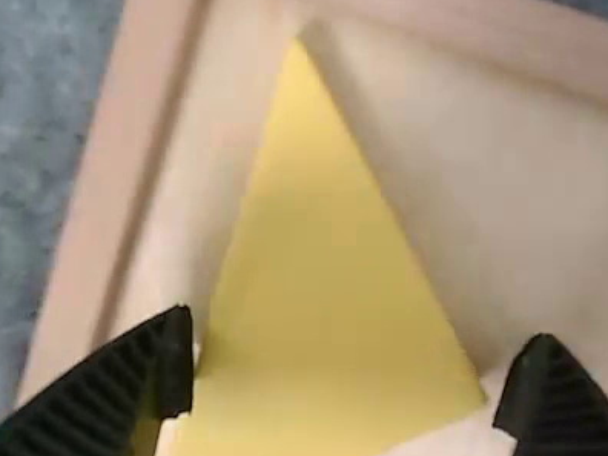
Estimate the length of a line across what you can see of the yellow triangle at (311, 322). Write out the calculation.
True size ~ 4.5 cm
Edges: (213, 294), (471, 368)
Apparent size = sqrt((471 - 213)**2 + (368 - 294)**2) = 268 px
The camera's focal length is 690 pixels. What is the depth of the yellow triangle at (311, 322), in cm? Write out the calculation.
Depth = focal length * true size / apparent size = 690 * 4.5 / 268 = 11.6 cm
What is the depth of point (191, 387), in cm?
11.9
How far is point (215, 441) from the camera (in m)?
0.13
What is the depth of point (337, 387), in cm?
11.9
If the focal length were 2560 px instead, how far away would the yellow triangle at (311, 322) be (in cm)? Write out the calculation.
Depth = focal length * true size / apparent size = 2560 * 4.5 / 268 = 43.0 cm
